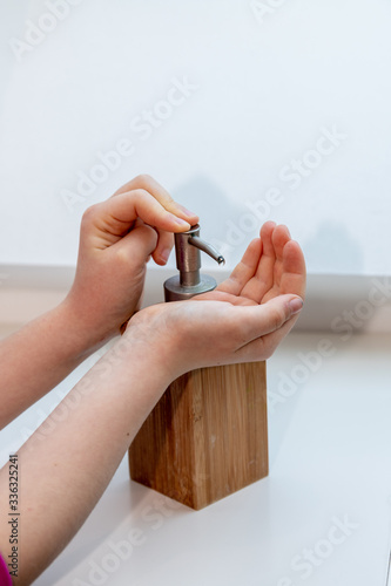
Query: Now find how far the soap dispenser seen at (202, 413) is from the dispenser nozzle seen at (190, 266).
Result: ~9.5 cm.
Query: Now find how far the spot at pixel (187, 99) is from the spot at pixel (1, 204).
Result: ~19.3 cm.
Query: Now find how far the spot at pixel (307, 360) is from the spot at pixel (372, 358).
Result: ~5.0 cm.
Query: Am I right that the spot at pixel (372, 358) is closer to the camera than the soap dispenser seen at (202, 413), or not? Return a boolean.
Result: False
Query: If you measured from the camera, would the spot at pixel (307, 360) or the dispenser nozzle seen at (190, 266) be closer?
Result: The dispenser nozzle seen at (190, 266).
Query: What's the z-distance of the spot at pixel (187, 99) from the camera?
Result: ~101.0 cm.
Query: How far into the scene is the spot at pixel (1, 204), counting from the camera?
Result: ~107.4 cm.
